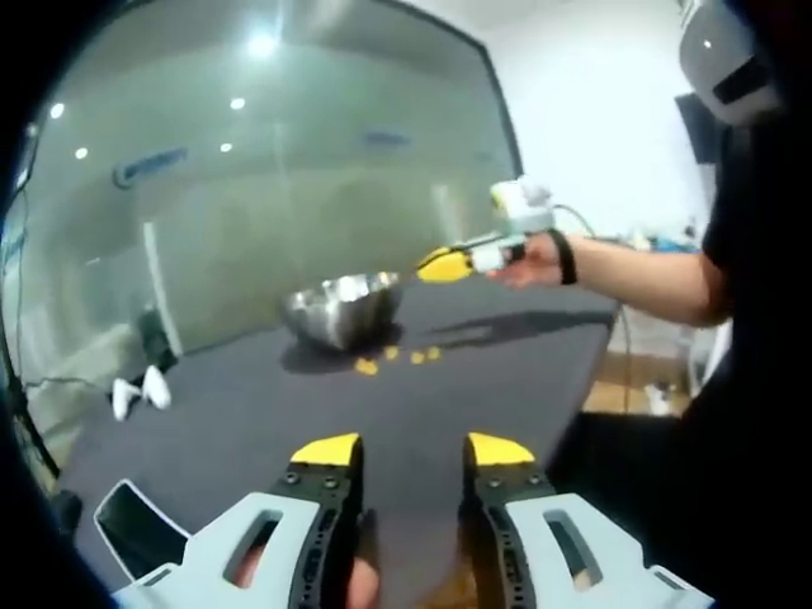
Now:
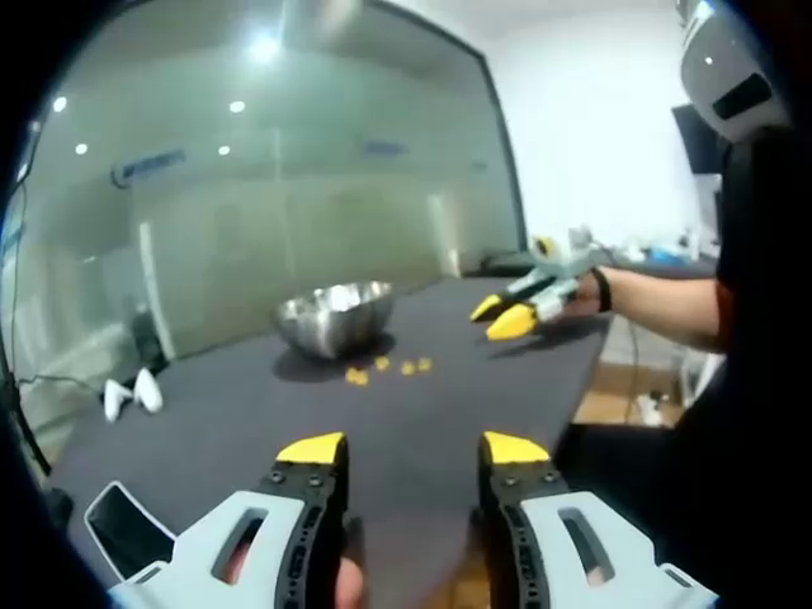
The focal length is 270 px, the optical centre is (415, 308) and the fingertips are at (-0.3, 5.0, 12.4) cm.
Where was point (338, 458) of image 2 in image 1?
[353, 460]
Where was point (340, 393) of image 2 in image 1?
[350, 385]
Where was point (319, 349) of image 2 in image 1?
[327, 340]
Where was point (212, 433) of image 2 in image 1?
[222, 430]
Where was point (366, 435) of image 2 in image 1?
[377, 427]
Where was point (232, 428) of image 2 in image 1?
[243, 424]
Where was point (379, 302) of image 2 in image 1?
[388, 292]
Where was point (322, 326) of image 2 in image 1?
[331, 317]
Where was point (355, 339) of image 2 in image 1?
[364, 329]
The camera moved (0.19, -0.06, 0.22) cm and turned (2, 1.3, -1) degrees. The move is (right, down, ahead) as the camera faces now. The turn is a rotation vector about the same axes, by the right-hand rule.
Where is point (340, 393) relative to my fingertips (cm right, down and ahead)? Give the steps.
Match in image 1: (350, 385)
Lens distortion: small
Without the rotation = (350, 385) rotated by (-2, -1.3, 1) degrees = (341, 395)
Disparity in y = 395 - 393 = 2 px, too small to triangulate
Depth ≈ 28.8 cm
Right of the camera ≈ -8.5 cm
Down from the camera ≈ 9.7 cm
Offset = (right, down, depth) - fingertips = (-8.5, 9.7, 28.8) - (-0.3, 5.0, 12.4) = (-8.2, 4.7, 16.4) cm
If I closed now, would that point be between the fingertips? no
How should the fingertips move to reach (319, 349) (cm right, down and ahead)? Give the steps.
Match in image 1: (327, 340)
Lens distortion: small
Without the rotation = (327, 340) rotated by (-2, -1.3, 1) degrees = (319, 348)
Disparity in y = 348 - 349 = -1 px, too small to triangulate
Depth ≈ 34.1 cm
Right of the camera ≈ -12.9 cm
Down from the camera ≈ 5.5 cm
Offset = (right, down, depth) - fingertips = (-12.9, 5.5, 34.1) - (-0.3, 5.0, 12.4) = (-12.6, 0.5, 21.7) cm
If I closed now, would that point be between the fingertips? no
